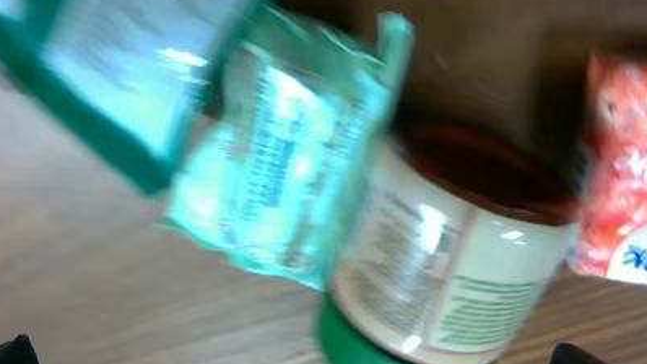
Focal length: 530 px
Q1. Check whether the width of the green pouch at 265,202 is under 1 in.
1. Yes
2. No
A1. 2

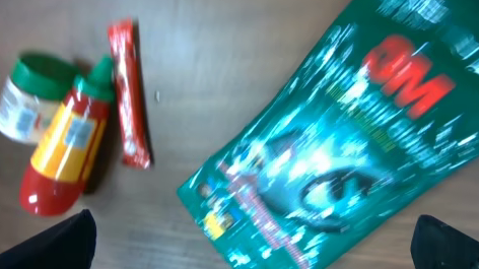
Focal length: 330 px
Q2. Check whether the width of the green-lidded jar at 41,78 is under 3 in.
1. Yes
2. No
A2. 1

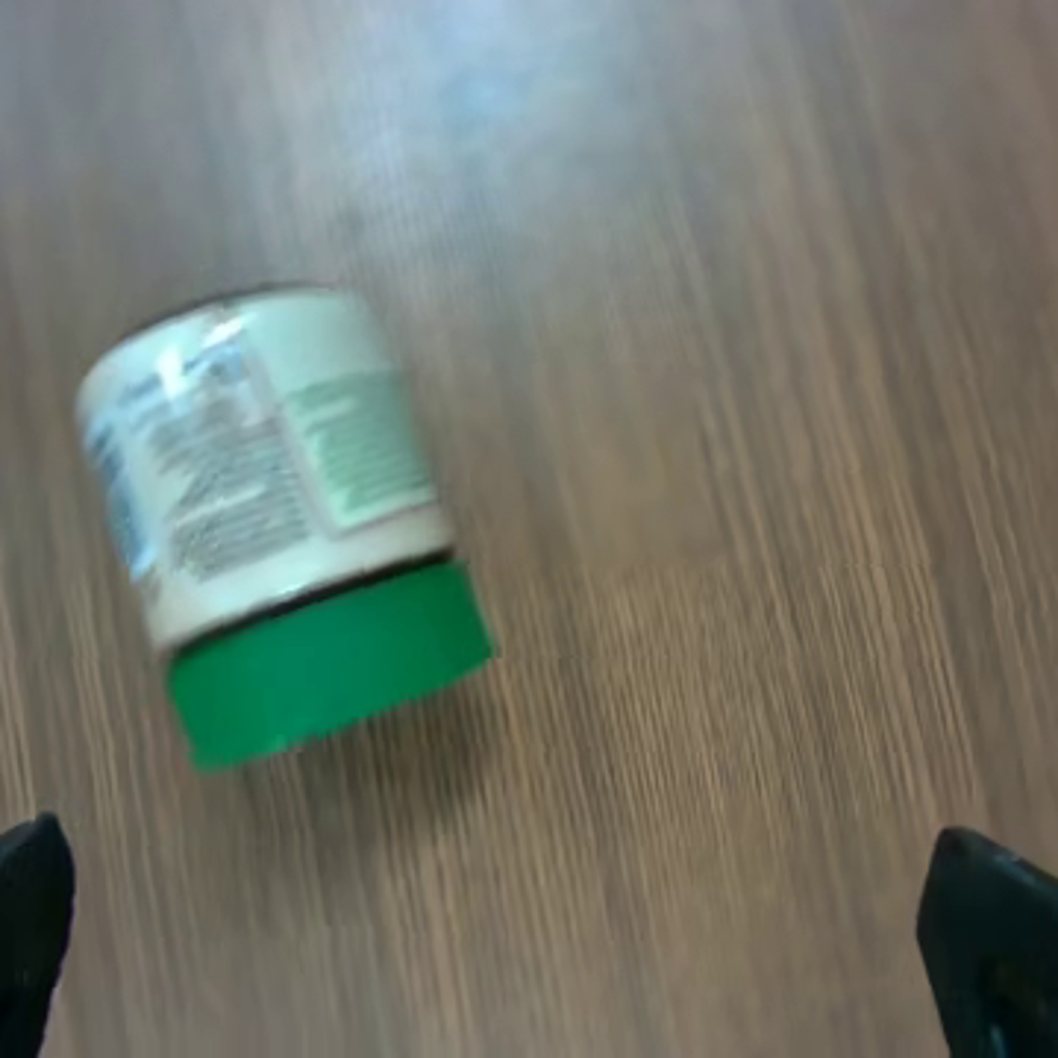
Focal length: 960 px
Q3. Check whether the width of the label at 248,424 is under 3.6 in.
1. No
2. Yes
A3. 2

